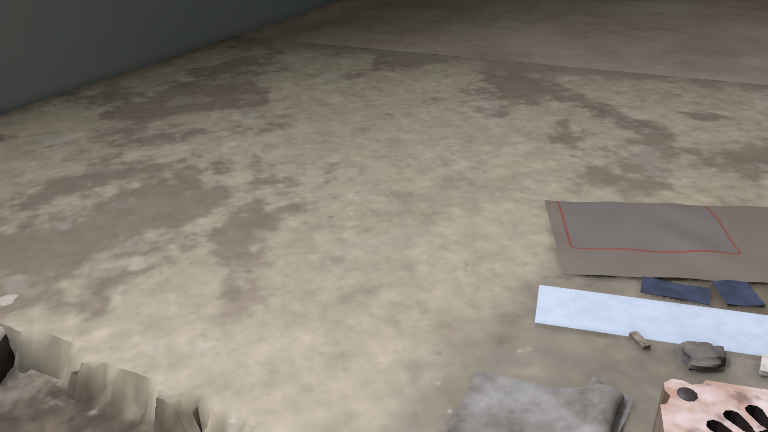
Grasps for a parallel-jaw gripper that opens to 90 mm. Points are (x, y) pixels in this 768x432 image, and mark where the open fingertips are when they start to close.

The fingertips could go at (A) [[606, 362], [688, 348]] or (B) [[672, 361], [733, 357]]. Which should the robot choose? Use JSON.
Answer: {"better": "B", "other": "finger_hits_object"}

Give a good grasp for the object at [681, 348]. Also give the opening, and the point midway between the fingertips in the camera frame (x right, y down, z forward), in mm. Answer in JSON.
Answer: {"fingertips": [[665, 356], [736, 359]], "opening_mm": 57, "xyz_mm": [264, 119, 533]}

